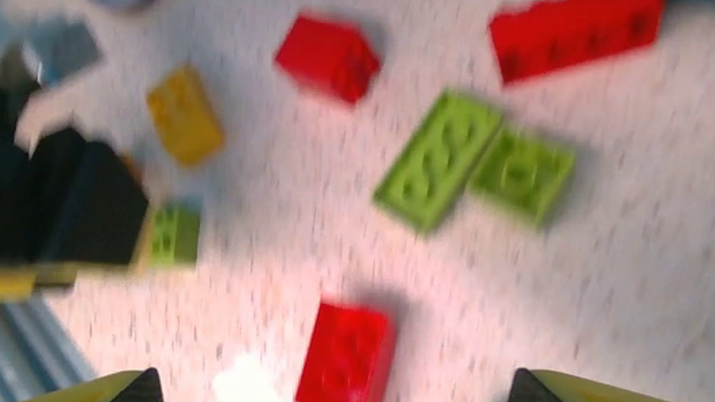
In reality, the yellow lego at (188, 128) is 3 cm wide.
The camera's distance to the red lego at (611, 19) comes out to 21 cm.
